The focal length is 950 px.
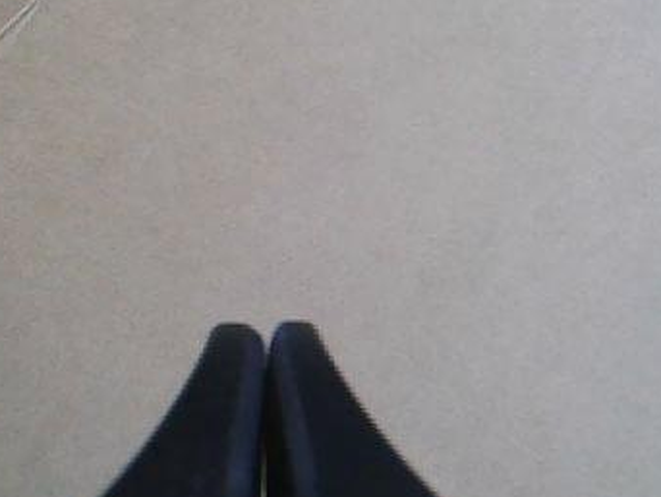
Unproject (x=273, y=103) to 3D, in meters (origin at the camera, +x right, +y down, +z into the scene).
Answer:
(-0.019, -0.048, 0.313)

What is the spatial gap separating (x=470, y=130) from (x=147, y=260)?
11.3 cm

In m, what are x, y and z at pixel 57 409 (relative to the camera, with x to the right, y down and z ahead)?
(-0.072, 0.042, 0.253)

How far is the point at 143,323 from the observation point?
26.8 cm

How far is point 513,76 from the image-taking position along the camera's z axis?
328 millimetres

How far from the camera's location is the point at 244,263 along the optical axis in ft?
0.922

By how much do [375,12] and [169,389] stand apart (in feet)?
0.516

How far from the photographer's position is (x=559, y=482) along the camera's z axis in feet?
0.853

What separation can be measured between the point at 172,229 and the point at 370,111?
0.078 metres

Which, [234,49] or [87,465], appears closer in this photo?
[87,465]

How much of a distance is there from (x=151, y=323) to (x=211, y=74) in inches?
3.69

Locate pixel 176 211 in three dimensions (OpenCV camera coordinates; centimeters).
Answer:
(-4.7, -1.1, 28.8)

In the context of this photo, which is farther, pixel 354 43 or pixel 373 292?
pixel 354 43

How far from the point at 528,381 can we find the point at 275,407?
7.24 inches

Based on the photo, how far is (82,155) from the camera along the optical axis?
0.967ft

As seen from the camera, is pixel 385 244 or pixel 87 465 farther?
pixel 385 244

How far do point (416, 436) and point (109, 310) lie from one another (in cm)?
9.0

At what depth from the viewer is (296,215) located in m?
0.291

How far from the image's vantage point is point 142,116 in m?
0.304

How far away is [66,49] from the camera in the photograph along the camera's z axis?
316 millimetres

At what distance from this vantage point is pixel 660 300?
289 mm
